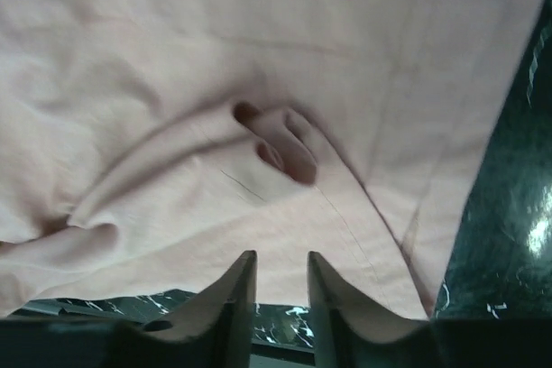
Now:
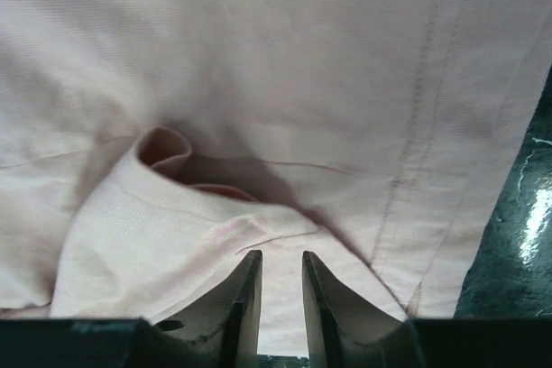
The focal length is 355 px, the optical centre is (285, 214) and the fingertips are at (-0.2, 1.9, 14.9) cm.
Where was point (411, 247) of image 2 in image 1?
[408, 161]
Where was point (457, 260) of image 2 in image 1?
[457, 177]
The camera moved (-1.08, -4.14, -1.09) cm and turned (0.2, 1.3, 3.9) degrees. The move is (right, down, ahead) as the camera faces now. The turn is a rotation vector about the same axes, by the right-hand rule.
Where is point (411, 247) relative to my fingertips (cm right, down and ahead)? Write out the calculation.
Same point in image 1: (408, 161)
Lens distortion: small
With the camera's turn undone = (408, 161) rotated by (-0.2, -1.3, -3.9) degrees = (395, 155)
Shift in y = 155 - 247 = -92 px
Pixels from centre = 155 - 214 = -59 px
Depth = (focal length × move down - pixels from centre × move ahead) / shift = (355 × (-4.14) - (-59) × (-1.09)) / (-92) = (-1469.7 - 64.31) / (-92) = -1534.01 / (-92) = 16.7 cm
Right of the camera = (x - centre x) × depth / focal length = (411 - 285) × 16.7 / 355 = 5.9 cm
Down from the camera = (y - centre y) × depth / focal length = (247 - 214) × 16.7 / 355 = 1.6 cm
Offset = (right, down, depth) - fingertips = (5.9, 1.6, 16.7) - (-0.2, 1.9, 14.9) = (6.1, -0.3, 1.8) cm
Between the fingers? no
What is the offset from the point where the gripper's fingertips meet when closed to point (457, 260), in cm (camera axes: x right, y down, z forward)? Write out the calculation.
Same point in image 1: (457, 177)
Lens distortion: small
With the camera's turn undone = (457, 177) rotated by (-0.2, -1.3, -3.9) degrees = (444, 167)
Shift in y = 167 - 260 = -93 px
Pixels from centre = 167 - 214 = -47 px
Depth = (focal length × move down - pixels from centre × move ahead) / shift = (355 × (-4.14) - (-47) × (-1.09)) / (-93) = (-1469.7 - 51.23) / (-93) = -1520.93 / (-93) = 16.4 cm
Right of the camera = (x - centre x) × depth / focal length = (457 - 285) × 16.4 / 355 = 7.9 cm
Down from the camera = (y - centre y) × depth / focal length = (260 - 214) × 16.4 / 355 = 2.1 cm
Offset = (right, down, depth) - fingertips = (7.9, 2.1, 16.4) - (-0.2, 1.9, 14.9) = (8.1, 0.2, 1.5) cm
Between the fingers? no
